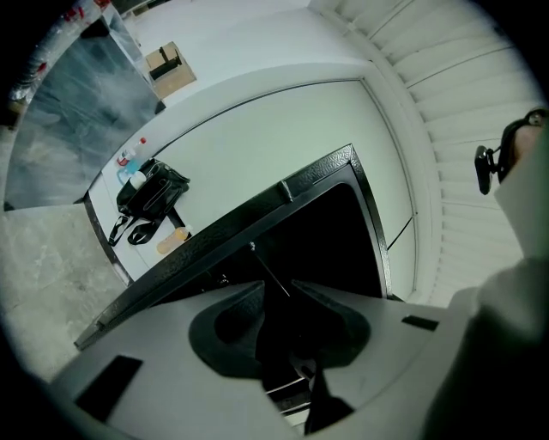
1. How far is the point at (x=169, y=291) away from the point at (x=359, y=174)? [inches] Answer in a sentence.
The point at (x=169, y=291) and the point at (x=359, y=174) sit about 10.5 inches from each other.
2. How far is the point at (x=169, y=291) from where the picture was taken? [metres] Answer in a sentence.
From the lens, the point at (x=169, y=291) is about 0.106 metres away.
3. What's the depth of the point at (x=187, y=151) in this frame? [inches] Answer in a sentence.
Measured from the camera, the point at (x=187, y=151) is 25.7 inches away.
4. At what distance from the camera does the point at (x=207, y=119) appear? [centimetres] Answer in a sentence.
From the lens, the point at (x=207, y=119) is about 65.5 centimetres away.
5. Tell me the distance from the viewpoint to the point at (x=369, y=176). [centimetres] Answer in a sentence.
Measured from the camera, the point at (x=369, y=176) is 95.4 centimetres away.
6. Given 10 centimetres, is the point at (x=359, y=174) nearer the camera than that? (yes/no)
No
